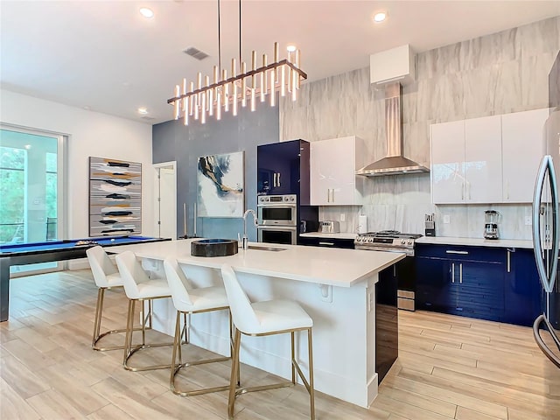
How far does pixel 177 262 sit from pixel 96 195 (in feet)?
17.7

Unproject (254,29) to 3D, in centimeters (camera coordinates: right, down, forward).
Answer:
(-31, -214, 371)

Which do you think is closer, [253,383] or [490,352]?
[253,383]

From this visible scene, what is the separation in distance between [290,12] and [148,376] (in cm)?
371

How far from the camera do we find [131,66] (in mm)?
4695

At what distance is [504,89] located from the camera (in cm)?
376

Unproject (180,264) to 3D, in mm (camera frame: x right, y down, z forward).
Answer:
(-944, 520, 2973)

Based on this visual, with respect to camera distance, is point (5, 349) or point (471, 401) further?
point (5, 349)

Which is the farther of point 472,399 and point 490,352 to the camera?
point 490,352

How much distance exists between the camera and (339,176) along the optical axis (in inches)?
184

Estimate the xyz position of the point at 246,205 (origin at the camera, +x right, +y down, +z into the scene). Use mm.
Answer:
(-668, -95, 6203)

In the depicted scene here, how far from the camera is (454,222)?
162 inches

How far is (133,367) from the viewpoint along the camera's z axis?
248 cm

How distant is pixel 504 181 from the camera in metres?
3.56

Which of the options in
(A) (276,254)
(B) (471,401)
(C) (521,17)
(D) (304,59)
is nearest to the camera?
(B) (471,401)

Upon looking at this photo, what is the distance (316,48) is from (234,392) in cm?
404

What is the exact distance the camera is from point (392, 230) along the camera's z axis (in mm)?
4520

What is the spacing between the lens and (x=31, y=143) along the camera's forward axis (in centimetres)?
595

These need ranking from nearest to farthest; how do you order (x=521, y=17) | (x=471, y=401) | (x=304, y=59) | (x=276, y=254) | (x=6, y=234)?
(x=471, y=401) < (x=276, y=254) < (x=521, y=17) < (x=304, y=59) < (x=6, y=234)

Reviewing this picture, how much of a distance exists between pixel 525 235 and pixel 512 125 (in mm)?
1295

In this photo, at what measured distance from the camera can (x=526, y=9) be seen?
3.35 metres

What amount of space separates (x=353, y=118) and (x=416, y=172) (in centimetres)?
129

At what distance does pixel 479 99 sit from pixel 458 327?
276 cm
